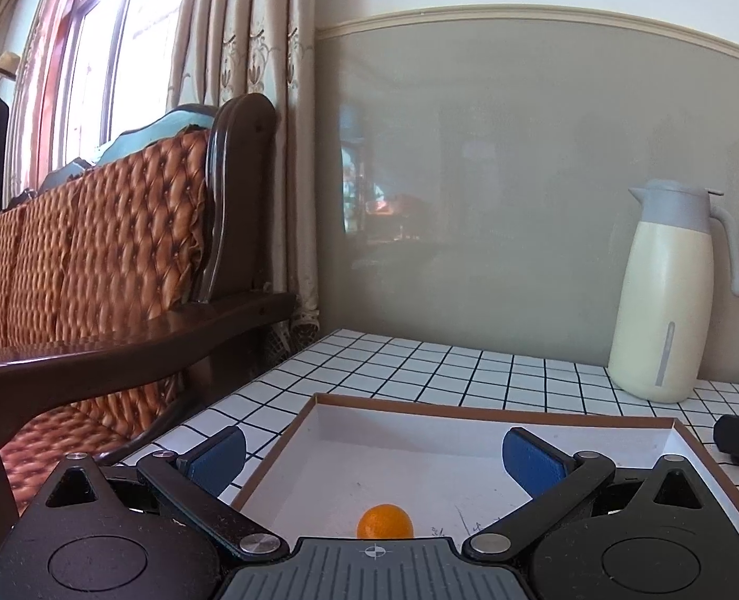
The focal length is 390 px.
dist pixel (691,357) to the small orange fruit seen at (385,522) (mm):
425
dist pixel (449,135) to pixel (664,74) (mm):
385
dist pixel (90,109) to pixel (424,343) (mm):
1809
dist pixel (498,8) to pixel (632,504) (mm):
699
